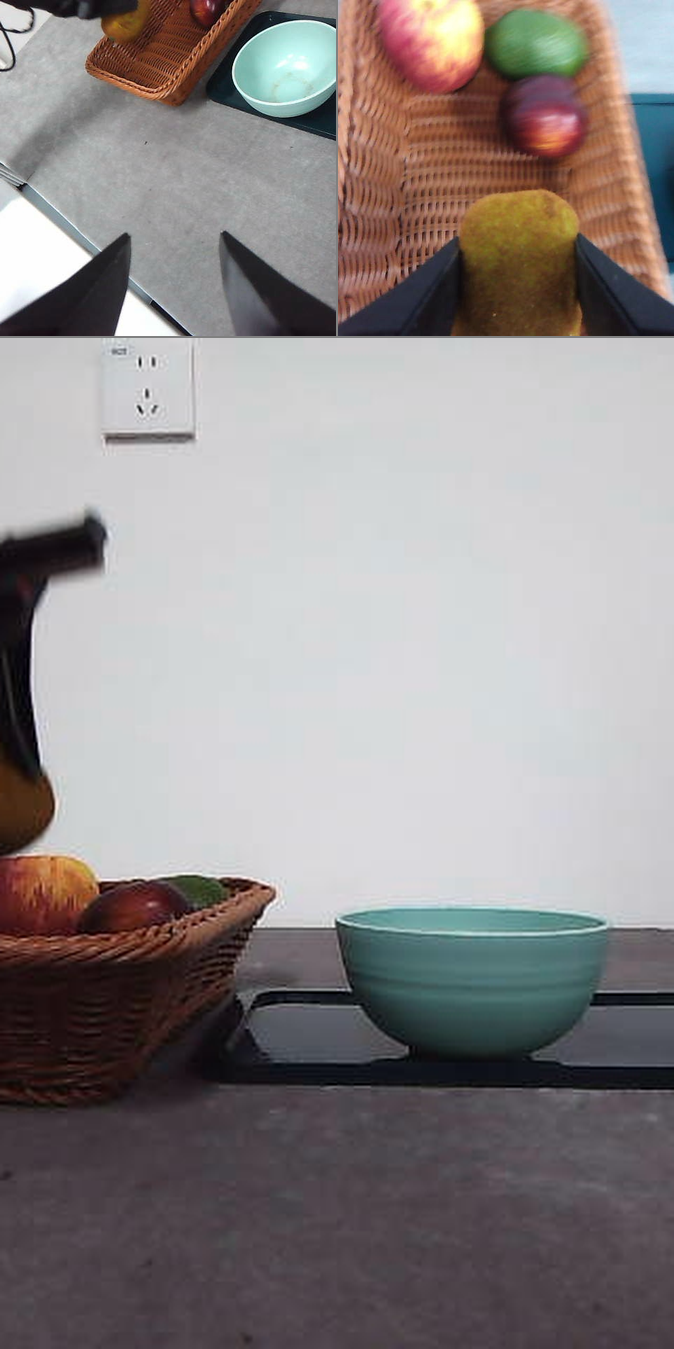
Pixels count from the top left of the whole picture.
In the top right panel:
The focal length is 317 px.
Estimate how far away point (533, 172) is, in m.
0.26
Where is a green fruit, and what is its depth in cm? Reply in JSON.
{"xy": [535, 43], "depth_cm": 23.4}
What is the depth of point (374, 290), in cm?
19.4
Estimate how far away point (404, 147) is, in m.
0.24
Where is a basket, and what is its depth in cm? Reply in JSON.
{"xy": [367, 211], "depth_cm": 19.6}
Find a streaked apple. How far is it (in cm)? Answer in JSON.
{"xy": [431, 41], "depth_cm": 20.5}
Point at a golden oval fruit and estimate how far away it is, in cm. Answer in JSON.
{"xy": [520, 262], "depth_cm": 9.9}
